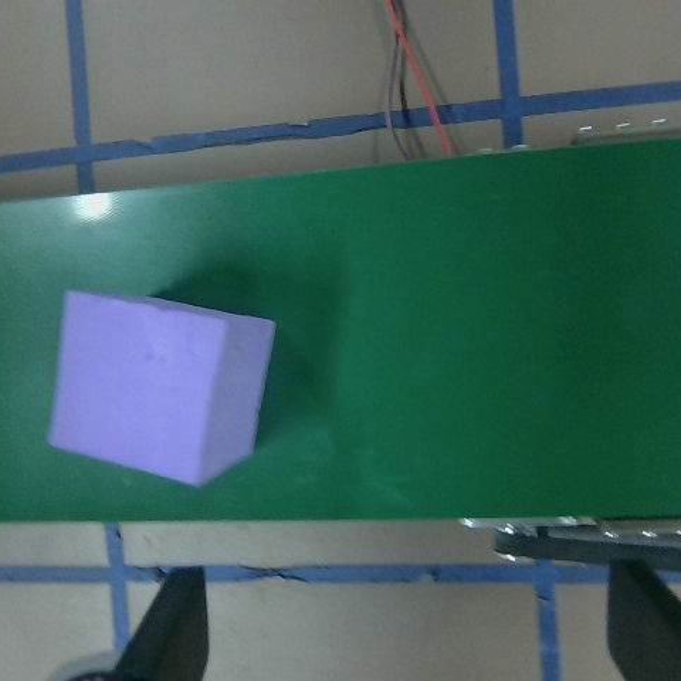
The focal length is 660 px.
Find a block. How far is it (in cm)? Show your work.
Location: (159, 389)
Endpoints: (59, 371), (259, 406)
Span in pixels = √((259 - 59)² + (406 - 371)²) = 203 px
Real span ≈ 8.0 cm
Distance = focal length · real span / span in pixels = 660 · 8.0 / 203 = 26.0 cm
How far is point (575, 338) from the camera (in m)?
0.267
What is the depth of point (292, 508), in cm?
28.4
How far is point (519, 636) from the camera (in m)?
0.346
